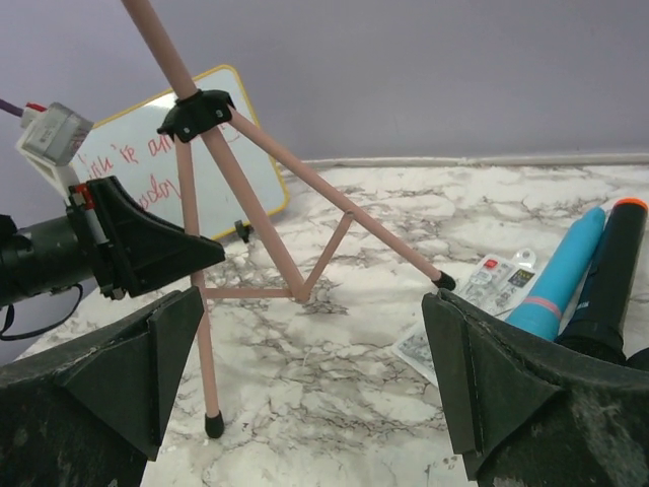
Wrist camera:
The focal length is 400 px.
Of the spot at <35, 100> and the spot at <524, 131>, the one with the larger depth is the spot at <35, 100>.
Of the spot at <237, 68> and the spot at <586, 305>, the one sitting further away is the spot at <237, 68>.
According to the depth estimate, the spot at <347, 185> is 73 cm from the camera.
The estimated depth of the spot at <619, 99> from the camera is 51 cm.
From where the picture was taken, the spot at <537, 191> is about 54 cm away.
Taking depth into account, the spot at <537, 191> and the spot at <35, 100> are 85 cm apart.
